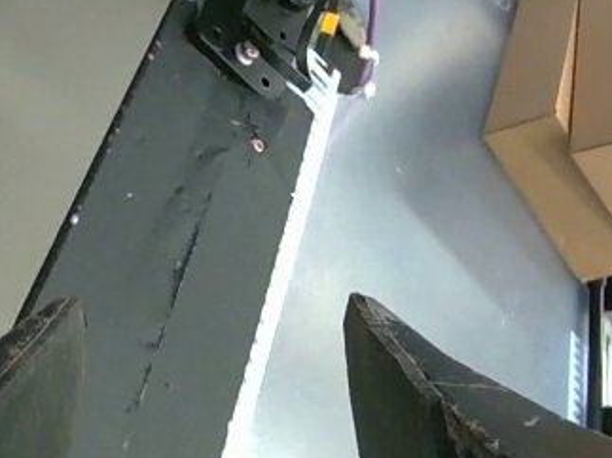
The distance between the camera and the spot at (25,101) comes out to 29.9 centimetres.
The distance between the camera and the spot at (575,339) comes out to 70.6 centimetres.
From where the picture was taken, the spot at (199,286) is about 35.0 centimetres away.
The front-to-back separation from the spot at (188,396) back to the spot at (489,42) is 37.5 centimetres.
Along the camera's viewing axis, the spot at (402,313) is 49.1 centimetres out.
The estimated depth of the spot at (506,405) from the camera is 9.5 centimetres.
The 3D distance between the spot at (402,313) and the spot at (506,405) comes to 39.9 centimetres.
